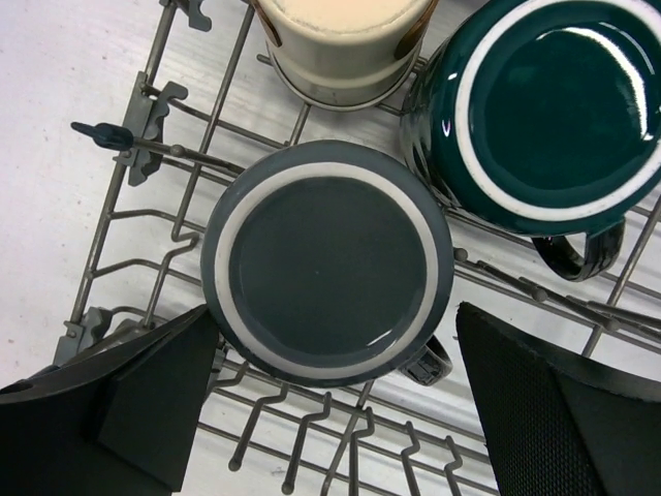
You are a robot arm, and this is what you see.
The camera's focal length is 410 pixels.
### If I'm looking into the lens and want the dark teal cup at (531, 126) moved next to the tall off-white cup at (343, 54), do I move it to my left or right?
right

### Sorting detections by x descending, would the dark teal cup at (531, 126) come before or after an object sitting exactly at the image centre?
before

